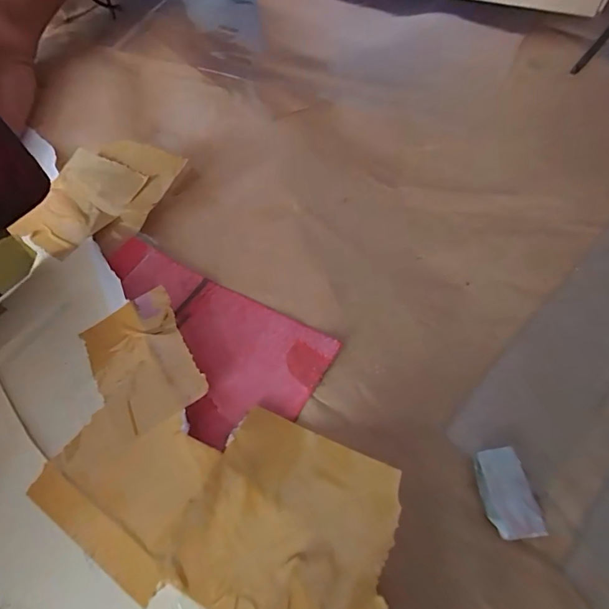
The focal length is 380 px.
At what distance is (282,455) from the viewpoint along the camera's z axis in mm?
108

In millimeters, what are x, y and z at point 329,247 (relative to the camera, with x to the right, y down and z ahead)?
(10, -23, 153)

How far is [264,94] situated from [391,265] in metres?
0.14

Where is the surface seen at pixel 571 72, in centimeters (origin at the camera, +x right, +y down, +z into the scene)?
(15.1, -13.1, 21.6)

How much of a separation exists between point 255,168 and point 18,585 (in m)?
0.17

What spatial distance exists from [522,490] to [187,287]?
0.13 meters

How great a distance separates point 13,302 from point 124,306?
0.05 m

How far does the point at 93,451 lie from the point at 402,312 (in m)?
0.11

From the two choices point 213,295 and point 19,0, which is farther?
point 19,0

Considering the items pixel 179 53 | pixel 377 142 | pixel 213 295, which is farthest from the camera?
pixel 179 53

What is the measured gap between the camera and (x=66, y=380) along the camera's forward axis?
128mm

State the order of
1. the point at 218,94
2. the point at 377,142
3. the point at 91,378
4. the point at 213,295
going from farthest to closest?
the point at 218,94 → the point at 377,142 → the point at 213,295 → the point at 91,378

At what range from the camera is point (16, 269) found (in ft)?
0.50

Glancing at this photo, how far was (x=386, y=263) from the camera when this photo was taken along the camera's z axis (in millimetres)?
153

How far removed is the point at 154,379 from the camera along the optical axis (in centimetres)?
12.3

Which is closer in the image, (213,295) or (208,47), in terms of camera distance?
(213,295)

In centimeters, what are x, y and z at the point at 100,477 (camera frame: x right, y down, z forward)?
(-5.8, 4.9, 10.9)

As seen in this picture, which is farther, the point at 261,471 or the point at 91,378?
the point at 91,378

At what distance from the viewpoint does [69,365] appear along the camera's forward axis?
13.2cm

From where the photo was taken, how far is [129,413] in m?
0.12

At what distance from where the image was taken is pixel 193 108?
222 millimetres

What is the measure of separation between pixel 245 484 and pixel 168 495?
21mm

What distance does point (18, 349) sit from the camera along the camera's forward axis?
0.14 m
